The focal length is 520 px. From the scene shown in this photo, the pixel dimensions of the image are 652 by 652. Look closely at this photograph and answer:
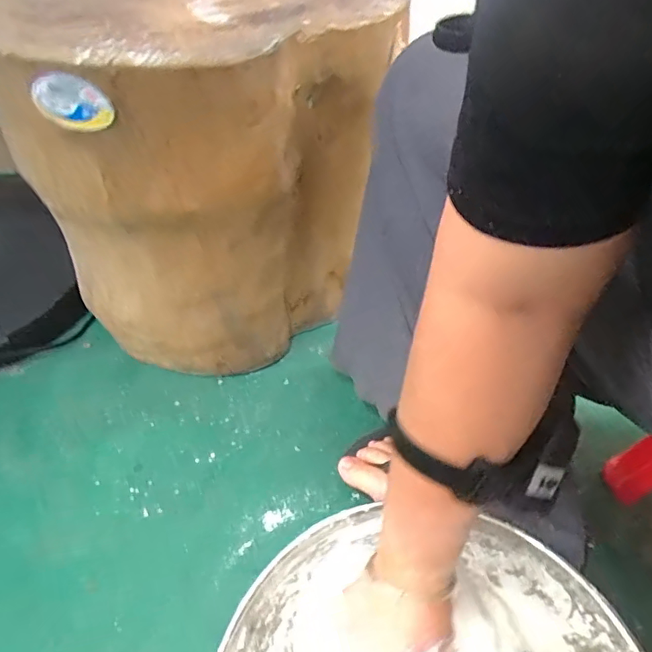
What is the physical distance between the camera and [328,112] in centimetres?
48.9

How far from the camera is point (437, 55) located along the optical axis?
0.38m

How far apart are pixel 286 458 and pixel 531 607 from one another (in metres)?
0.27

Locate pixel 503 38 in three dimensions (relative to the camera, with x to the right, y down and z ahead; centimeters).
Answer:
(7.4, -11.9, 21.3)

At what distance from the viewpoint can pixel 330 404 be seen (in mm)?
619

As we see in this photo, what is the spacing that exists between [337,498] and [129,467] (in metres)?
0.22

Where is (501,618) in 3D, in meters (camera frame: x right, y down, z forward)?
(0.132, 0.221, 0.389)

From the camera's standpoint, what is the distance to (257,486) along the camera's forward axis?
54.0 centimetres

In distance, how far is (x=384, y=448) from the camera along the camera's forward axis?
539mm

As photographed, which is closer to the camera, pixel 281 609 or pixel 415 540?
pixel 415 540

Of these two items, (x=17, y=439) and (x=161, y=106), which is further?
(x=17, y=439)

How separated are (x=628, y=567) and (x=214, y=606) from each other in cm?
39.1

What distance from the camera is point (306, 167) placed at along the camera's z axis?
52.7 cm

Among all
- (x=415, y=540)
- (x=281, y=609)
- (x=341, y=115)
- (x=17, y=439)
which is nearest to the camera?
(x=415, y=540)

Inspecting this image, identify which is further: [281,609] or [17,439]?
[17,439]

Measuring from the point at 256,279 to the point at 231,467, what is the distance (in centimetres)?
20.5

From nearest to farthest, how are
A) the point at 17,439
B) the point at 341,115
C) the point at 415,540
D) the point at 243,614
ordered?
the point at 415,540 → the point at 243,614 → the point at 341,115 → the point at 17,439

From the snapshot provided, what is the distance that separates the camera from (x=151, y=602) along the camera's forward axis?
0.46 metres

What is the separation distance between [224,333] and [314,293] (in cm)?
12.8

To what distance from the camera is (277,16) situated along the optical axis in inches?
17.56

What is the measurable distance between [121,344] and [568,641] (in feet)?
1.79

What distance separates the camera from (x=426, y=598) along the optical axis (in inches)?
13.66

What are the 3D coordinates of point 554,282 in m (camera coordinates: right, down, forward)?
(0.106, -0.020, 0.240)
